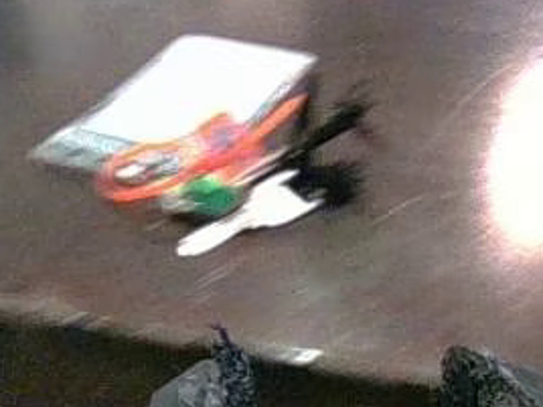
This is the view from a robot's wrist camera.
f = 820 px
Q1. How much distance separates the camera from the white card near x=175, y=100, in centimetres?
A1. 30.3 centimeters

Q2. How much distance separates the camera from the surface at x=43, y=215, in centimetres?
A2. 24.8 centimeters

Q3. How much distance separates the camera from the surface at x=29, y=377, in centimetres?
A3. 22.0 centimeters

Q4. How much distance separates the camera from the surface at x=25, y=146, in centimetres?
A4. 28.3 centimeters

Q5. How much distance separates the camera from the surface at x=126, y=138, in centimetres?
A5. 28.2 centimeters

